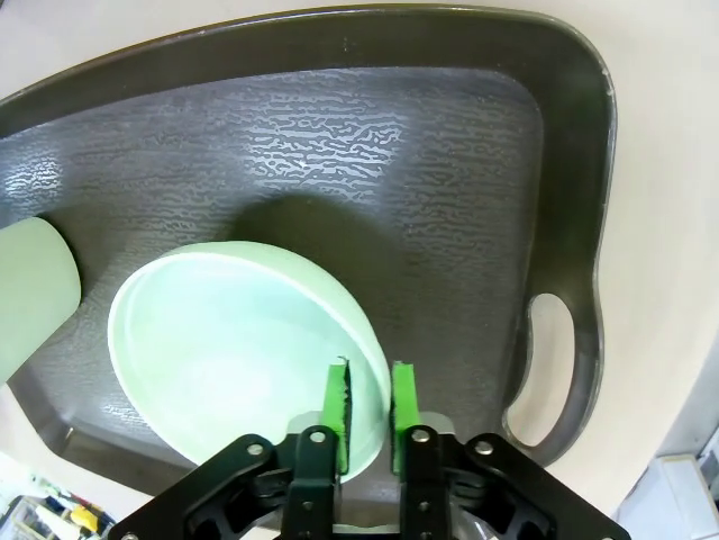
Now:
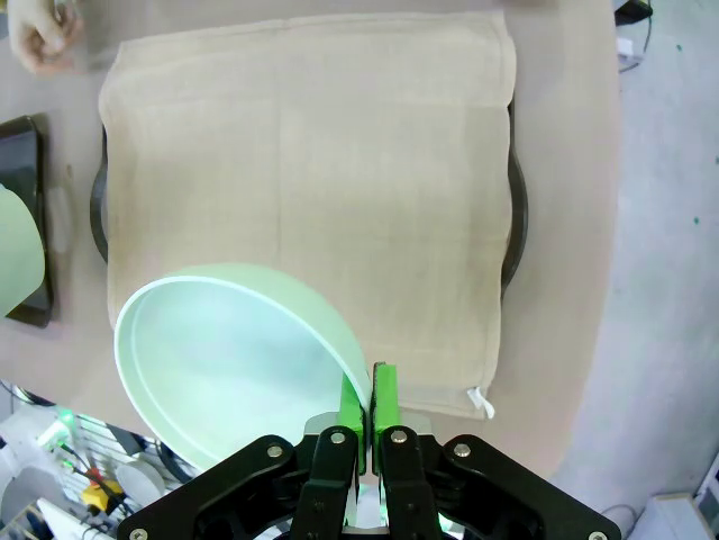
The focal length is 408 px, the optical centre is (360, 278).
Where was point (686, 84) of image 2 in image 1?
out of view
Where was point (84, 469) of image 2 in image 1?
[68, 494]
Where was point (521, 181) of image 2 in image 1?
[599, 341]
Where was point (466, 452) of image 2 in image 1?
on the gripper
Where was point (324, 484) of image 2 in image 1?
on the gripper
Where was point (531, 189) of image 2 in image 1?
[603, 310]
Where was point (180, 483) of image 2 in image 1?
hidden
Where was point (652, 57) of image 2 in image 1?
out of view
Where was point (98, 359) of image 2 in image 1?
[35, 442]
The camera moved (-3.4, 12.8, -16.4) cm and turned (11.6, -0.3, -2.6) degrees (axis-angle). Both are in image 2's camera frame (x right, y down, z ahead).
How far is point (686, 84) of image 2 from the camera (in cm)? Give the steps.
In image 1: out of view, so can't triangulate
Depth ≈ 94.1 cm
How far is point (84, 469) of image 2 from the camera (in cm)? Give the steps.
In image 1: (68, 494)
Lens distortion: too large to triangulate
Depth ≈ 70.6 cm
